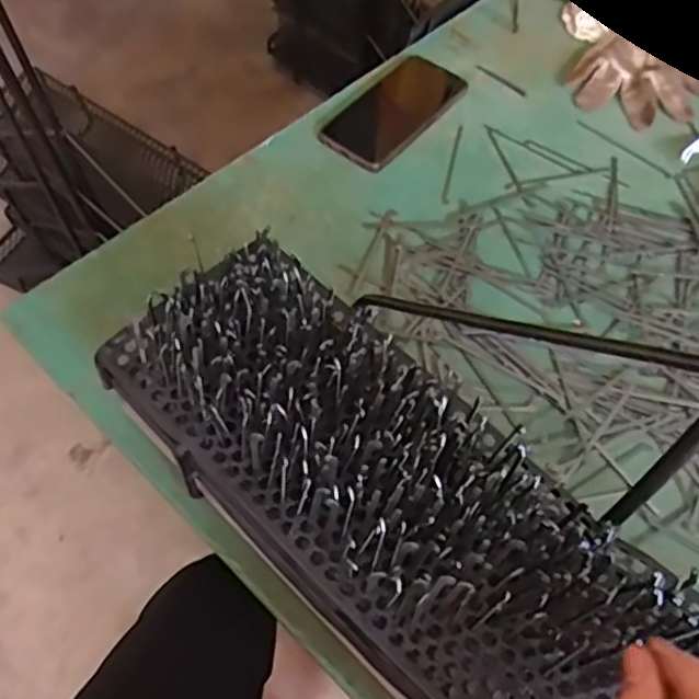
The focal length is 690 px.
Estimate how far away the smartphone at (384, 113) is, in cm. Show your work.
Edges: (344, 155), (444, 68)
True size across the line of sight ≈ 13.3 cm
Apparent size = √((444 − 344)² + (155 − 68)²) = 133 px
Distance = focal length × true size / apparent size = 690 × 13.3 / 133 = 69.0 cm
